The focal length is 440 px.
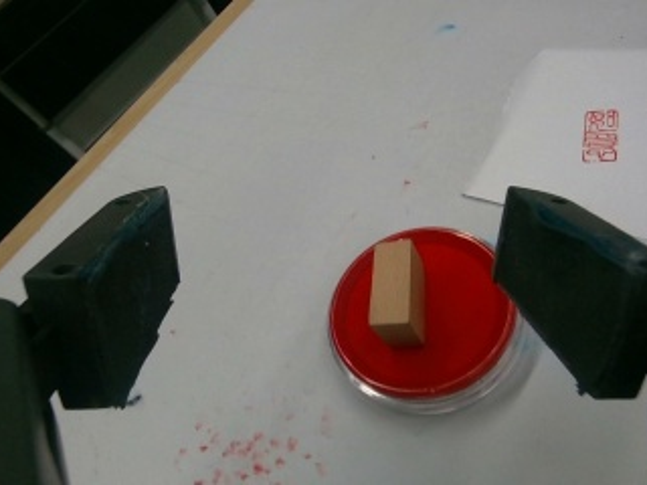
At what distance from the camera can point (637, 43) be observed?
0.742 feet

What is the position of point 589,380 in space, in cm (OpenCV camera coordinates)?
(4.7, 2.5, 7.8)

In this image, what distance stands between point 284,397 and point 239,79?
0.969 feet

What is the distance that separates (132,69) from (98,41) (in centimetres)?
14.3

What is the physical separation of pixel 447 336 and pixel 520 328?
0.086 ft

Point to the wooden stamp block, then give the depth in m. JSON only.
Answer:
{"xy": [395, 294], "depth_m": 0.159}

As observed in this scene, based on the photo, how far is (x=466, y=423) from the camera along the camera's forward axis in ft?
0.527

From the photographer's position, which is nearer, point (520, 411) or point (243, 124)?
point (520, 411)

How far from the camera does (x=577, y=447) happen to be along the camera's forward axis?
0.470 feet

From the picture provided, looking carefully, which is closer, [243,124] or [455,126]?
[455,126]

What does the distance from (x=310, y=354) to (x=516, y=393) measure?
8.8 centimetres

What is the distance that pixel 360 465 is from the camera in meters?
0.167

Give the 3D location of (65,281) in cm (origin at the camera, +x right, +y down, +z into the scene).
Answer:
(-4.0, 0.6, 6.6)

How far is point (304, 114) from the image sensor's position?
316 millimetres

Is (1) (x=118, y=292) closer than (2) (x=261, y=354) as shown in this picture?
Yes

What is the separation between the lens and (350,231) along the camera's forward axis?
236mm

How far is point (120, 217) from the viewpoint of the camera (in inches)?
3.37

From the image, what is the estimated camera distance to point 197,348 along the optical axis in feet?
0.765
